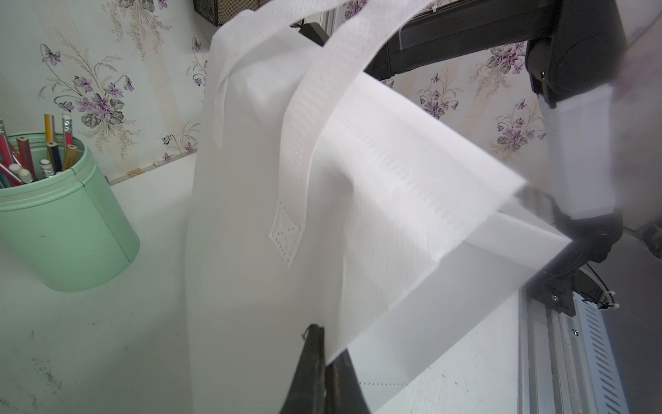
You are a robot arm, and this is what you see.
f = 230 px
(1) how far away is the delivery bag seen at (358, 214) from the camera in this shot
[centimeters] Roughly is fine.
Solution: 7
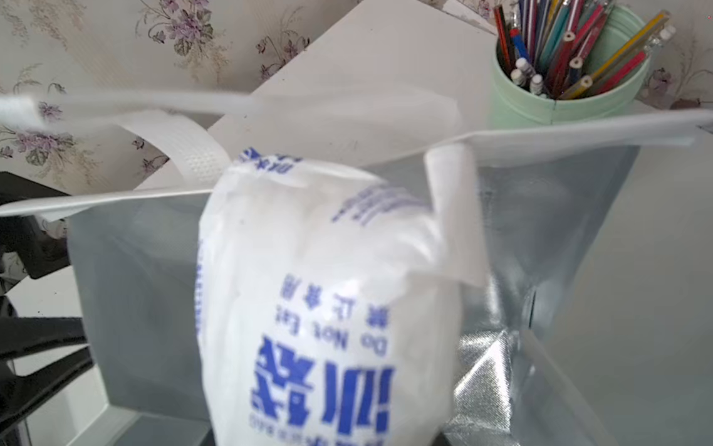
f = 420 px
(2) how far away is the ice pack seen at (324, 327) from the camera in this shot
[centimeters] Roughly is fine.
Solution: 7
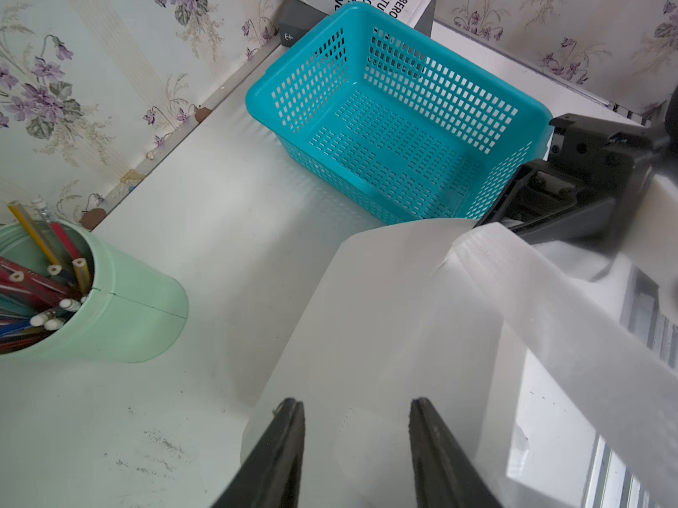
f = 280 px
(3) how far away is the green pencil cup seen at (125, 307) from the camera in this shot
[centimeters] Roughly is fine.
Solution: 27
